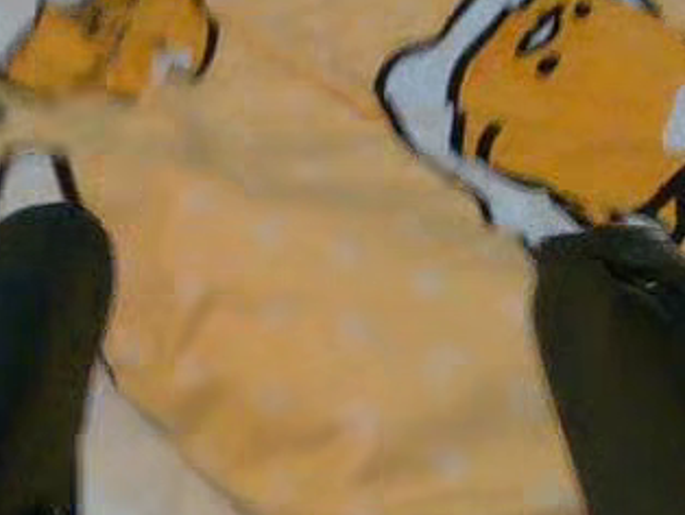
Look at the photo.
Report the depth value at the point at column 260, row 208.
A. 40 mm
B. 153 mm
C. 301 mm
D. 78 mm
C
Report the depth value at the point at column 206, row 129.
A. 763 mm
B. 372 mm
B
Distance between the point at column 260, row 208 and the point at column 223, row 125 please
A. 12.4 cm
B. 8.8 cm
B
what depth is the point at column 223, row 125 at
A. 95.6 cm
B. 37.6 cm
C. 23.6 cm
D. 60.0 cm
B
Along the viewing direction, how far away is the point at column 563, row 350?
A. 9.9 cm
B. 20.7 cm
A
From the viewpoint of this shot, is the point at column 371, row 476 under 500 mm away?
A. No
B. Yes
B
